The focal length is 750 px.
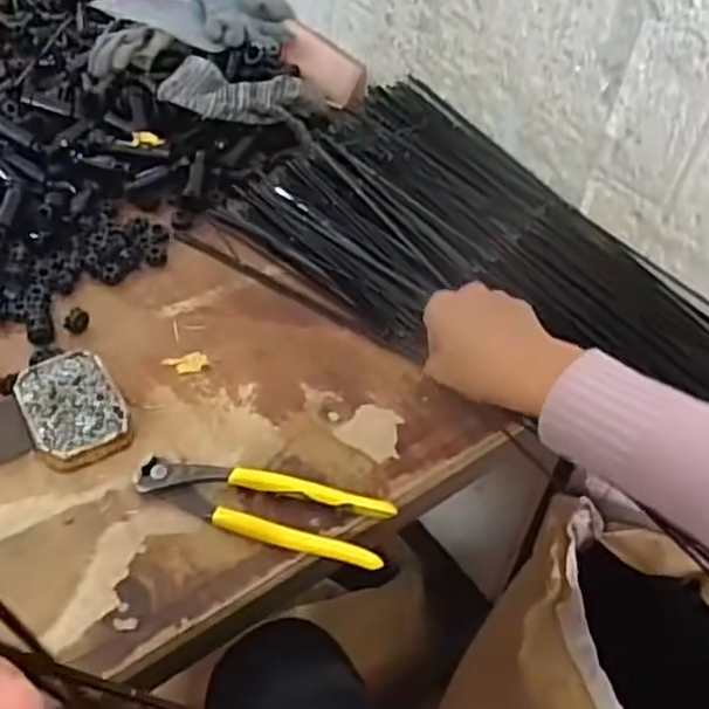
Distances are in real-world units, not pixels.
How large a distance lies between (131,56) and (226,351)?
1.194ft

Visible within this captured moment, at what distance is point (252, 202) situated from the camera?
678mm

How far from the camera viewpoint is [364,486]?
50.3 cm

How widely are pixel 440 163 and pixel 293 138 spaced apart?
0.551 feet

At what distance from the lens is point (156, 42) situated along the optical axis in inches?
29.79

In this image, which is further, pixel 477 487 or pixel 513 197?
pixel 477 487

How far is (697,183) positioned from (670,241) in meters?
0.052

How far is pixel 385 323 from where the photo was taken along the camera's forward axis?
0.596 meters

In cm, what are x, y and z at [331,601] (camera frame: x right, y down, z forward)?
(-3.6, 38.6, 117.7)

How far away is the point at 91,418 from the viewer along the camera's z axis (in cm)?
51.0

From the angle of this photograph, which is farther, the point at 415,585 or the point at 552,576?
the point at 415,585

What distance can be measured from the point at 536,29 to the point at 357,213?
20.5cm

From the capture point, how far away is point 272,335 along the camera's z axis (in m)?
0.593

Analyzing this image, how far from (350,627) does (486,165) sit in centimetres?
74.6

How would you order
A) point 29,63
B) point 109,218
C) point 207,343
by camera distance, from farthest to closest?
point 29,63
point 109,218
point 207,343

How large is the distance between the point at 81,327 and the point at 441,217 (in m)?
0.305

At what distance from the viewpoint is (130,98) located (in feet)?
2.358

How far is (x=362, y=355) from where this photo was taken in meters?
0.580

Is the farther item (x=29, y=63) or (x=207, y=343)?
(x=29, y=63)

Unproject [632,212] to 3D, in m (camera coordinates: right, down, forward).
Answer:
(0.221, -0.113, 0.600)

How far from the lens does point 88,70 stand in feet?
2.547

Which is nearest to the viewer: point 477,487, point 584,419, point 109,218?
point 584,419

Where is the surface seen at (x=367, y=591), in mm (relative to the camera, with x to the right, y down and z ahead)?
(21, 366, 1167)
